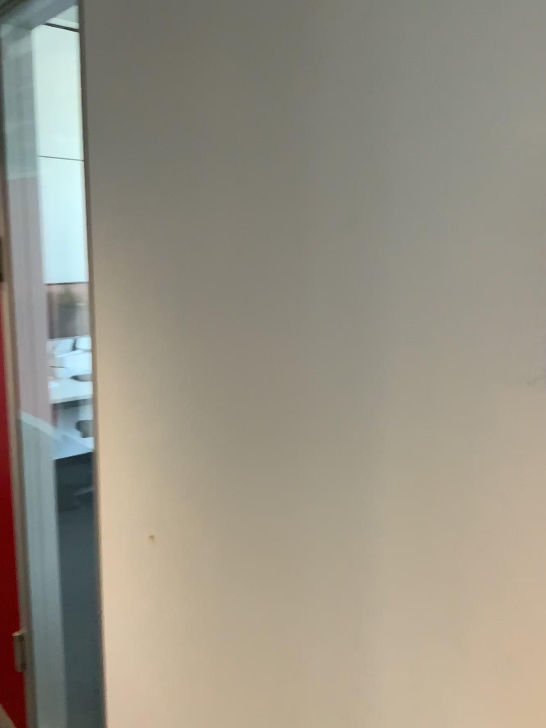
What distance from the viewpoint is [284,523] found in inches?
38.1

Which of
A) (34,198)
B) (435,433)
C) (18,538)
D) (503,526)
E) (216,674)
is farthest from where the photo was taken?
(18,538)

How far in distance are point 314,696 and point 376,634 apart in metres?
0.20

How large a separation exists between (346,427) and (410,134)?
365 mm

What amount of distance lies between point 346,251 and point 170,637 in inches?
34.1

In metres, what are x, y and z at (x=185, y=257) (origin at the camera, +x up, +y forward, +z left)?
(0.18, 1.09, 0.14)

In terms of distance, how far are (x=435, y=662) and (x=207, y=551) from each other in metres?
0.47

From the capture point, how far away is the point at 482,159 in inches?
26.2

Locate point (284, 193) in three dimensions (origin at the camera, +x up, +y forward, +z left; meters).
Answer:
(0.23, 0.89, -0.02)

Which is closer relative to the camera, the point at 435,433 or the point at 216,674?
the point at 435,433

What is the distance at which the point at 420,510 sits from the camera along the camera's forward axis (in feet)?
2.54

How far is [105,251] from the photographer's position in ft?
4.26

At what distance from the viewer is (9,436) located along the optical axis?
6.29ft

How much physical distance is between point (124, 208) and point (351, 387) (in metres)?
0.63

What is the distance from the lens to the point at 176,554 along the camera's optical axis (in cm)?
122

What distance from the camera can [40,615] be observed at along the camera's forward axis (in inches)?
74.7

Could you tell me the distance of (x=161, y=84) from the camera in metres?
1.10

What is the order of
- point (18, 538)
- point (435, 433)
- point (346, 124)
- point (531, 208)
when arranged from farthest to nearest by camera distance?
1. point (18, 538)
2. point (346, 124)
3. point (435, 433)
4. point (531, 208)

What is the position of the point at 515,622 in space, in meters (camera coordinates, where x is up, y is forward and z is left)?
(-0.27, 0.69, -0.25)

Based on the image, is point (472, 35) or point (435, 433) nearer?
point (472, 35)

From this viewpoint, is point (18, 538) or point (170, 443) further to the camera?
point (18, 538)

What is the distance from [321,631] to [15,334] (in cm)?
126

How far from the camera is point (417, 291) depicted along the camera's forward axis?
2.44 feet
